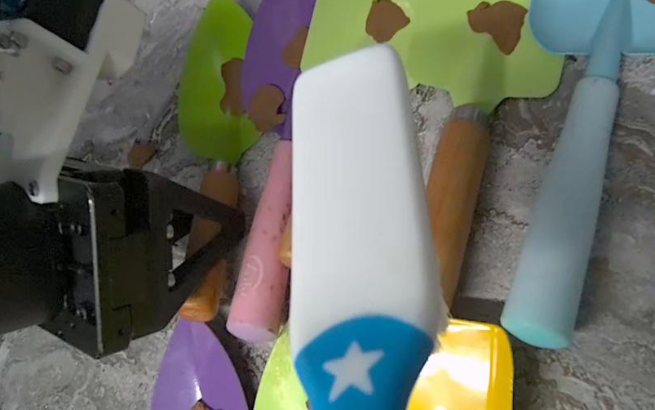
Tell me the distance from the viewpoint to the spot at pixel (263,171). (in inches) Around 13.0in.
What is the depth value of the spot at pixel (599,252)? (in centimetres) It's about 21.1cm away.
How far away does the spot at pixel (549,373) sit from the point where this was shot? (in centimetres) I'd estimate 20.9cm.
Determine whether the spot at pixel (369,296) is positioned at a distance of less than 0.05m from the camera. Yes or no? No
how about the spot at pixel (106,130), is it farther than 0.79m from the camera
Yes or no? No
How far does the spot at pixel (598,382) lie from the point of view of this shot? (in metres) It's 0.199m away.
